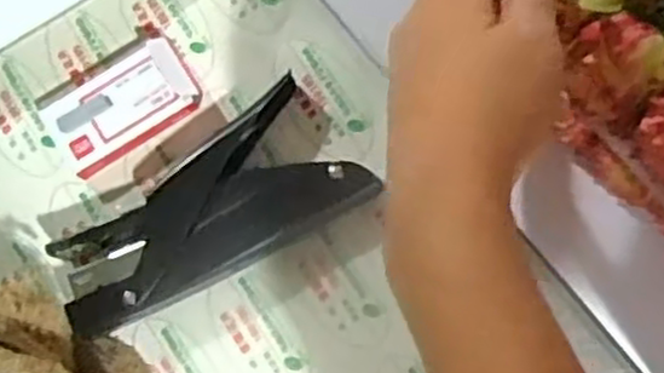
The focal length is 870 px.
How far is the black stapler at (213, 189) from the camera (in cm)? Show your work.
Endpoints: (85, 337), (333, 160)
Physical size ≈ 14.5 cm
Size in pixels = √((333 − 85)² + (337 − 160)²) = 305 px
Depth = focal length × physical size ÷ size in pixels = 870 × 14.5 ÷ 305 = 41.4 cm
